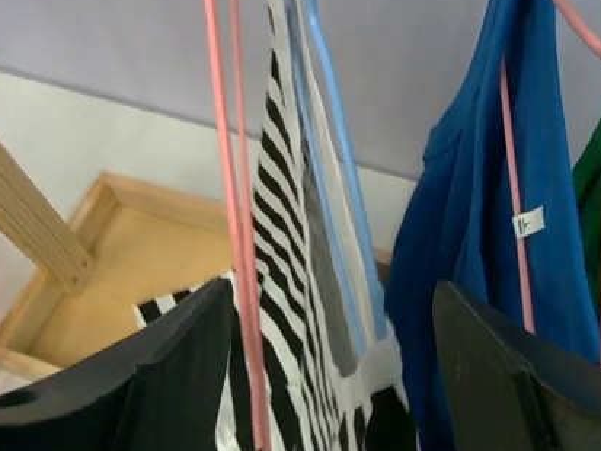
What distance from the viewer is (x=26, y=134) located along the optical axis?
78.6 cm

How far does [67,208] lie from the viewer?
0.724 m

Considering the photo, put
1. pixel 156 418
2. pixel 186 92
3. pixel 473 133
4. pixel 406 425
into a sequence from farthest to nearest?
pixel 186 92 → pixel 473 133 → pixel 406 425 → pixel 156 418

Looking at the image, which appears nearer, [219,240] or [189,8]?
[189,8]

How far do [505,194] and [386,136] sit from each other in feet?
1.205

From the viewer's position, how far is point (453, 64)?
0.542 m

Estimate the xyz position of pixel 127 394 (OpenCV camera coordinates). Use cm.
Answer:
(-2.3, 2.3, 7.9)

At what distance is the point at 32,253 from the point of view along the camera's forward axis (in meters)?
0.563

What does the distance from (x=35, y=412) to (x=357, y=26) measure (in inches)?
20.92

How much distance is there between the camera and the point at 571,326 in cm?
21.1

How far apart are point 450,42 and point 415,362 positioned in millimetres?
292

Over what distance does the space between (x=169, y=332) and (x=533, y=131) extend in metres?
0.216

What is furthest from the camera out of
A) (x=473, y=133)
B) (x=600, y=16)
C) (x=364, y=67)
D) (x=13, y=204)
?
(x=364, y=67)

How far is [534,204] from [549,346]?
16.9 cm

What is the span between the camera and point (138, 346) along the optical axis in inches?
3.90

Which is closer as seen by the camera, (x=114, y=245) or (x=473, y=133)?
(x=473, y=133)

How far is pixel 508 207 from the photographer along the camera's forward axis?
0.306m

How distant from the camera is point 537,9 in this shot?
26.2cm

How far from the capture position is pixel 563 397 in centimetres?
7.0

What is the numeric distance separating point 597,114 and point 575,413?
54.5 centimetres

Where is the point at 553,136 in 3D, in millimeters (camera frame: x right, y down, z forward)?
(110, -39, 239)

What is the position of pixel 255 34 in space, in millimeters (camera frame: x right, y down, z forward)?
(-47, -203, 606)
